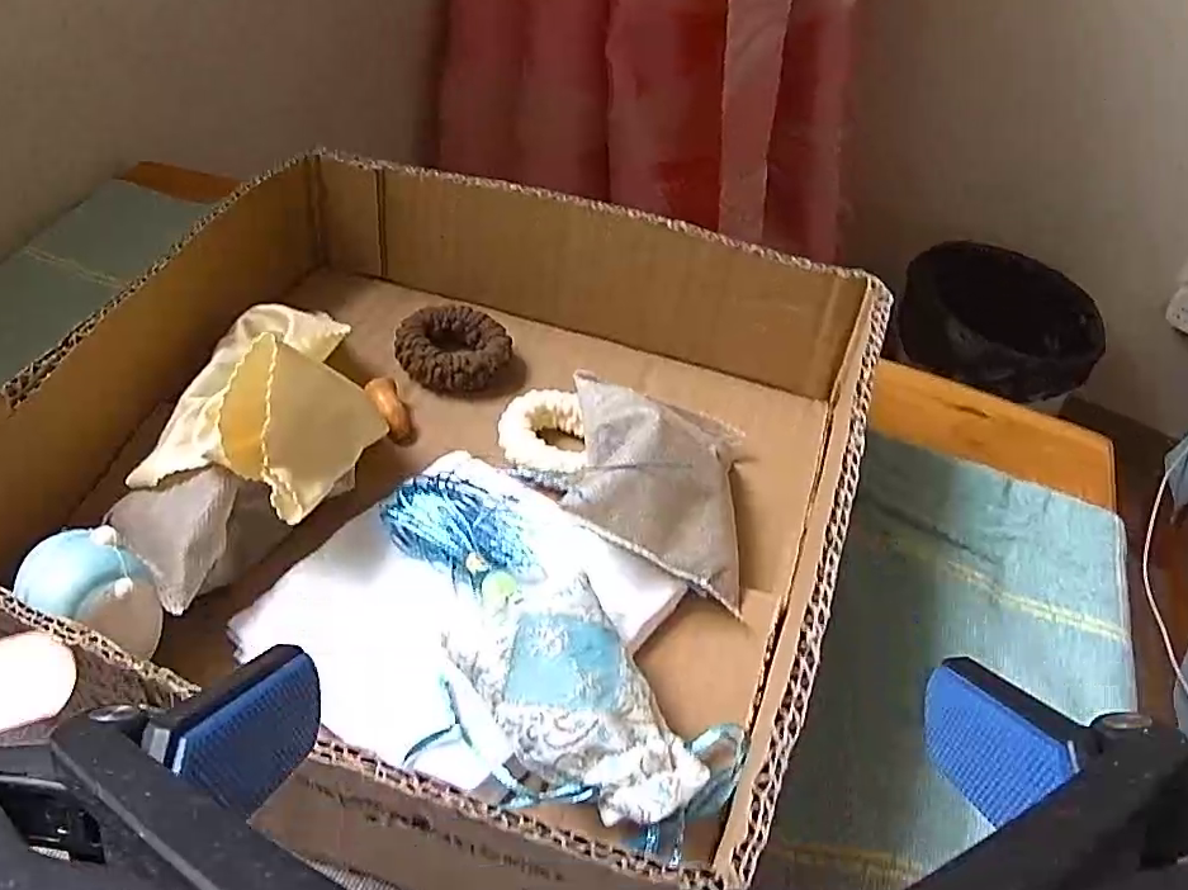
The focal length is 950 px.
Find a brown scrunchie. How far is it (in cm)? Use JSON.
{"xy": [451, 345], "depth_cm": 38.6}
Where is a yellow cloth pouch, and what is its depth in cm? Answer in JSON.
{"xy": [265, 415], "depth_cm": 26.3}
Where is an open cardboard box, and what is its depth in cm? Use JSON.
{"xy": [785, 713], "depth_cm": 20.9}
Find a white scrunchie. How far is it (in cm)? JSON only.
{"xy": [528, 429], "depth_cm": 33.9}
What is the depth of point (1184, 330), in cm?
109.7
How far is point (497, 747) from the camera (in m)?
0.241
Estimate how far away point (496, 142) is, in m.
0.835
